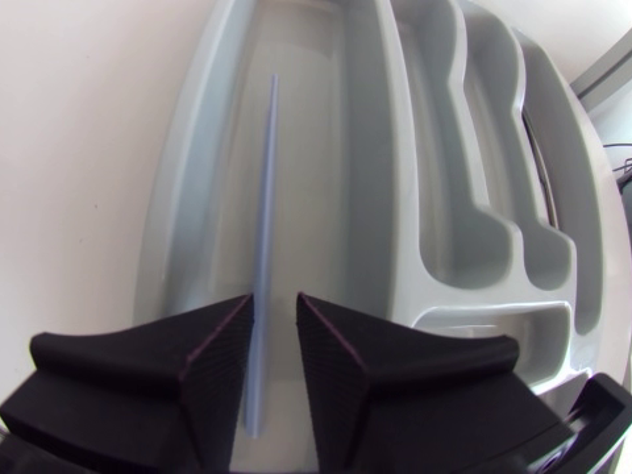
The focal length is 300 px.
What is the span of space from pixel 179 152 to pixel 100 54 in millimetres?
149

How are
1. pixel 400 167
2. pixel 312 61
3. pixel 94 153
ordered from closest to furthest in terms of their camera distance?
pixel 400 167 → pixel 94 153 → pixel 312 61

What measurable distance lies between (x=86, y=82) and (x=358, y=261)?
199 mm

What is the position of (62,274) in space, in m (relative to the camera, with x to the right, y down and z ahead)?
(-0.124, 0.021, 0.108)

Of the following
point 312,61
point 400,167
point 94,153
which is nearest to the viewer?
point 400,167

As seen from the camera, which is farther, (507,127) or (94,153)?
(507,127)

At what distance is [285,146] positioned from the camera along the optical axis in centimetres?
15.0

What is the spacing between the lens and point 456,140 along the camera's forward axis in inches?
6.20

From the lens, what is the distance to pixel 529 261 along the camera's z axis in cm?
14.5

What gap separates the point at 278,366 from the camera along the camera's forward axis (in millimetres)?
124

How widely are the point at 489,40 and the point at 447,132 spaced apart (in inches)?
4.87

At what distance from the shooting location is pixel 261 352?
0.406ft

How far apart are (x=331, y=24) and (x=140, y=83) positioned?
143 mm

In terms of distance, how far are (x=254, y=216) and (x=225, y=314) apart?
70mm

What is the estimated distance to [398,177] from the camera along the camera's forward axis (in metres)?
0.10

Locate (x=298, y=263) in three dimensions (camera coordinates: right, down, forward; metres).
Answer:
(-0.008, 0.012, 0.137)

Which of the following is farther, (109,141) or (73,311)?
(109,141)

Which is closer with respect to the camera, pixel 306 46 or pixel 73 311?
pixel 73 311

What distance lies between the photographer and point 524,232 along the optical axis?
153mm

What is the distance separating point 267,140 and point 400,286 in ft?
0.33

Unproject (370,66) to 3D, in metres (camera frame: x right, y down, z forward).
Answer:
(0.029, -0.084, 0.130)

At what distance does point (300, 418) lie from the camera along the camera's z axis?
11.9 centimetres

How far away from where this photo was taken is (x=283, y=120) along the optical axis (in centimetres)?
15.4
